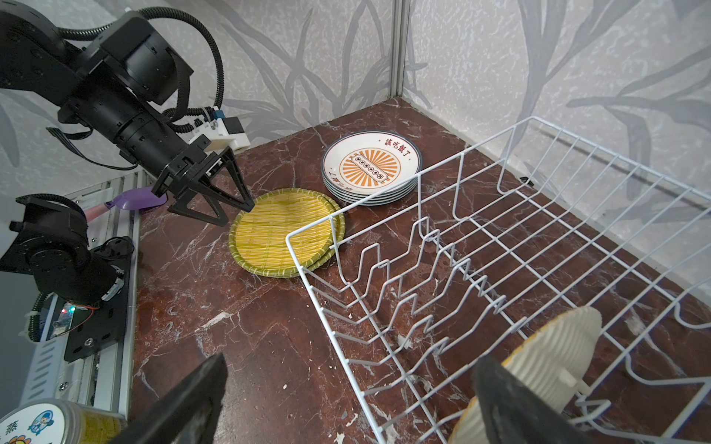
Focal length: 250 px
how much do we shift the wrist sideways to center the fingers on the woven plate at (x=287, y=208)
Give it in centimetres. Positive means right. -11.5
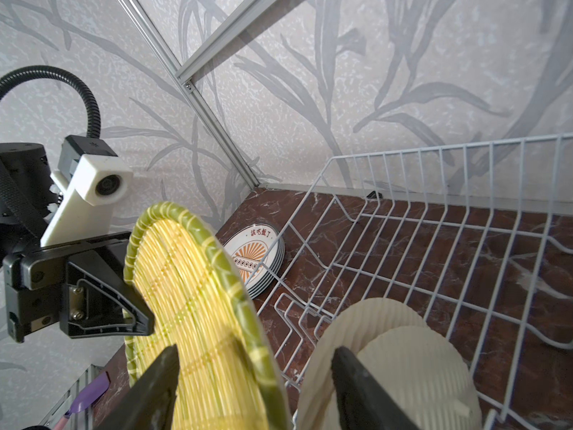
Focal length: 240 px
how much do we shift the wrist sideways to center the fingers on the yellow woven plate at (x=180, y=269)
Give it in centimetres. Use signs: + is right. -4.1
